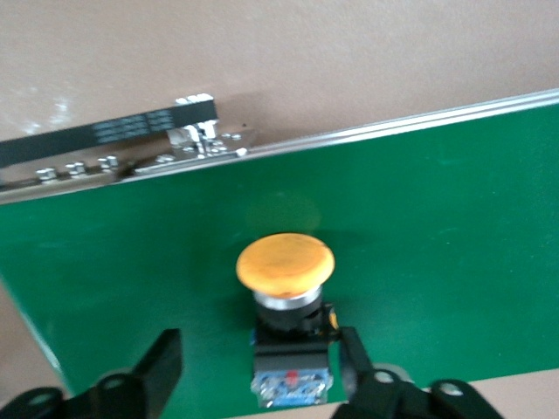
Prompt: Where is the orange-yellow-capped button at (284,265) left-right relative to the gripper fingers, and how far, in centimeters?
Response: Approximately 1.1 cm to the right.

